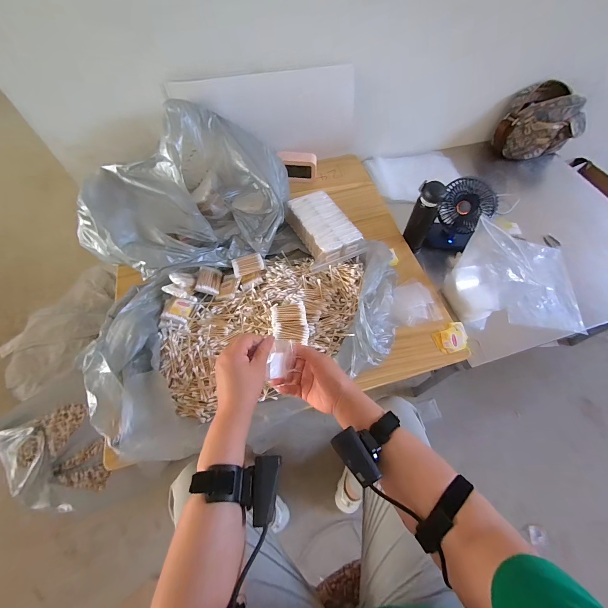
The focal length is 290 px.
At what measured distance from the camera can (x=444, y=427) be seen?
117.0 cm

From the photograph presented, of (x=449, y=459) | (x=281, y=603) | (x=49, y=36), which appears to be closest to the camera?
(x=281, y=603)

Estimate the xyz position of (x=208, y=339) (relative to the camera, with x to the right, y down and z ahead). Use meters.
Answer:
(-0.210, 0.078, 0.660)

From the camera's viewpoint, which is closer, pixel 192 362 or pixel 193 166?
pixel 192 362

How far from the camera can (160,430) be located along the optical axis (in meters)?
0.56

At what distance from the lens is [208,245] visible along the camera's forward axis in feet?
2.38

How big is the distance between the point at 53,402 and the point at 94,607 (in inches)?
24.01

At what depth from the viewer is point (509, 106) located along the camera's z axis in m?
1.04

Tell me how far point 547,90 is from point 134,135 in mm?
1446

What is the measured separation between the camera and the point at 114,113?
2.700ft

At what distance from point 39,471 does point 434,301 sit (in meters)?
1.08

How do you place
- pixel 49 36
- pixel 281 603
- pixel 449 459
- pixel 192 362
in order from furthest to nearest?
pixel 449 459 → pixel 49 36 → pixel 192 362 → pixel 281 603

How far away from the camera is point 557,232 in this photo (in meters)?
1.17

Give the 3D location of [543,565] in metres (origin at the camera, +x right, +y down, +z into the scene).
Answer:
(0.220, 0.240, 0.264)

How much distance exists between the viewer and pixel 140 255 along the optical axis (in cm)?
64.2

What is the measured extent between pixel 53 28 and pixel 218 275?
695 mm

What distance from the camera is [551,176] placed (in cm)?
113.9

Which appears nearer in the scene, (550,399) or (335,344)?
(335,344)

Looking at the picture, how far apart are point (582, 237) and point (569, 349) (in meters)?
0.48

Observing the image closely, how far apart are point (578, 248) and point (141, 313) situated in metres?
1.54

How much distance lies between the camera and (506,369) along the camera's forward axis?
3.849 ft

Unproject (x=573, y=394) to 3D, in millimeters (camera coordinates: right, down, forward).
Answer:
(1102, 366, 1141)

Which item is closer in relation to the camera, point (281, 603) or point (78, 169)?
point (281, 603)
